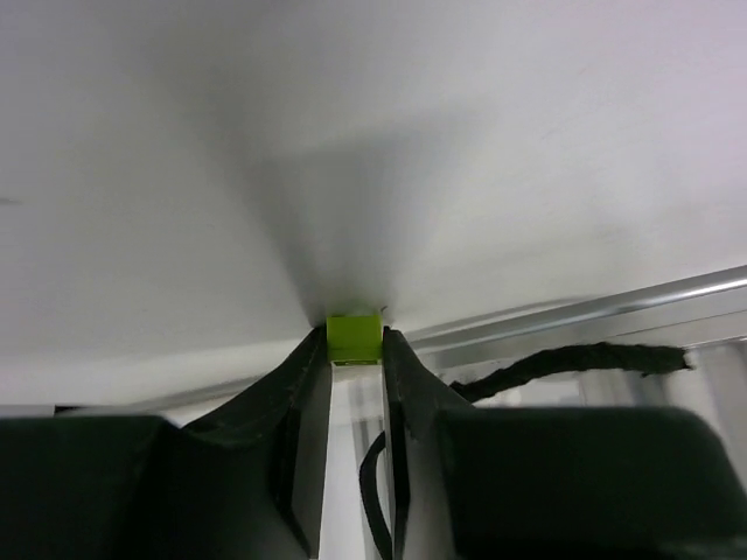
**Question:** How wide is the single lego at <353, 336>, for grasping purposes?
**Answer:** 1.6 centimeters

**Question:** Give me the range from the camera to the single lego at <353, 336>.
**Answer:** 13.4 centimeters

